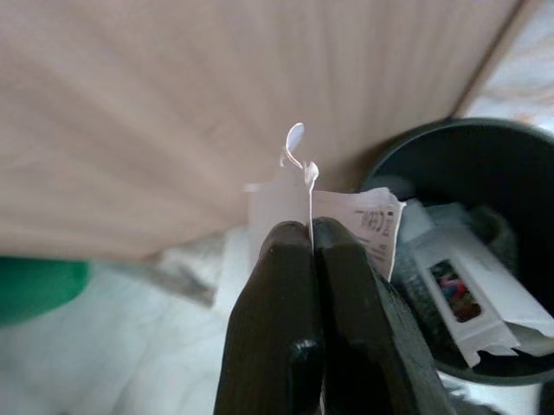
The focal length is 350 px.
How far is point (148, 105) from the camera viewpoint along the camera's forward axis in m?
0.23

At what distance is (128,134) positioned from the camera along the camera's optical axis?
25.5 cm

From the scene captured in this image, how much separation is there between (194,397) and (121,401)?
194mm

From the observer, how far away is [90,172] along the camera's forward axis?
0.29 metres

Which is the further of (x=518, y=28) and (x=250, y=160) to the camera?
(x=250, y=160)

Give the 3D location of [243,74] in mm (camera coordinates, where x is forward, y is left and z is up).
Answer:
(233, 24, 88)

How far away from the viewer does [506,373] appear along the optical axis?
375 mm

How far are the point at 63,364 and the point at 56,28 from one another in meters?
0.90

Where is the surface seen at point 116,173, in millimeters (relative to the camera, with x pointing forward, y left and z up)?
(309, 144, 30)

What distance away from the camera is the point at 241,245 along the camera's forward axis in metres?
0.73

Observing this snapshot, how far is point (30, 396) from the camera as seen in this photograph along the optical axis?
2.707 feet

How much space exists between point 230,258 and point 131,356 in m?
0.33

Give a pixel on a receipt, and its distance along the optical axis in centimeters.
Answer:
(369, 226), 11.9 centimeters

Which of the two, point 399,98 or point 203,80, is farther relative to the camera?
point 399,98

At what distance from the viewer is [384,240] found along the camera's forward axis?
0.368ft

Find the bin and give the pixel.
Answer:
(486,164)

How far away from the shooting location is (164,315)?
759 millimetres

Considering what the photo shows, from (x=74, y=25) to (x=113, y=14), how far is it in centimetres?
1.9

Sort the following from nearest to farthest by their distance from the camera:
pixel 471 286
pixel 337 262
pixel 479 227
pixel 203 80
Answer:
pixel 337 262
pixel 203 80
pixel 471 286
pixel 479 227
